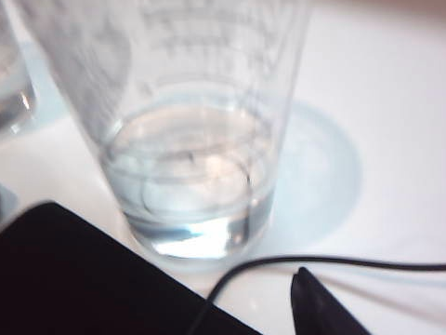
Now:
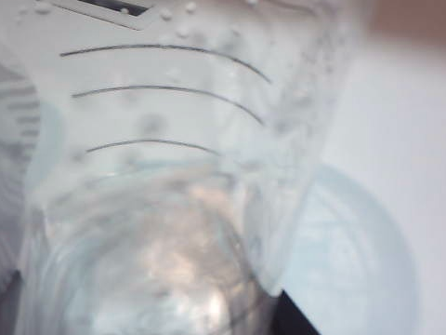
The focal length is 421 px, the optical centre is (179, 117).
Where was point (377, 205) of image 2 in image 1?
[310, 112]
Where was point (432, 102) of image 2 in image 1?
[356, 49]
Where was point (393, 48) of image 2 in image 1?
[335, 11]
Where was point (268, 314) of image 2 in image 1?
on the gripper
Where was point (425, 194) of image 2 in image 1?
[341, 106]
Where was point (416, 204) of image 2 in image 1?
[335, 111]
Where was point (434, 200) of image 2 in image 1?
[346, 109]
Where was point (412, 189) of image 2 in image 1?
[333, 103]
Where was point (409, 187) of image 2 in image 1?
[332, 102]
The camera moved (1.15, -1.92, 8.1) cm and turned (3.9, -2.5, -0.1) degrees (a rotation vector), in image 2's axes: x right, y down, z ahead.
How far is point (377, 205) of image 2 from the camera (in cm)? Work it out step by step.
In image 1: (310, 112)
Lens distortion: small
With the camera's turn undone = (310, 112) rotated by (-3.9, 2.5, 0.1) degrees = (331, 141)
Disparity in y = 141 − 205 = -64 px
Pixels from centre = 141 − 117 = 24 px
Depth = (focal length × move down − pixels from centre × move ahead) ÷ disparity = (421 × (-1.92) − 24 × 8.1) ÷ (-64) = (-808.32 − 194.4) ÷ (-64) = -1002.72 ÷ (-64) = 15.7 cm
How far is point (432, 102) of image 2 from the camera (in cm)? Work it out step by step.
In image 1: (356, 49)
Lens distortion: small
With the camera's turn undone = (356, 49) rotated by (-3.9, 2.5, 0.1) degrees = (376, 77)
Disparity in x = 376 − 432 = -56 px
Pixels from centre = 376 − 179 = 197 px
Depth = (focal length × move right − pixels from centre × move ahead) ÷ disparity = (421 × 1.15 − 197 × 8.1) ÷ (-56) = (484.15 − 1595.7) ÷ (-56) = -1111.55 ÷ (-56) = 19.8 cm
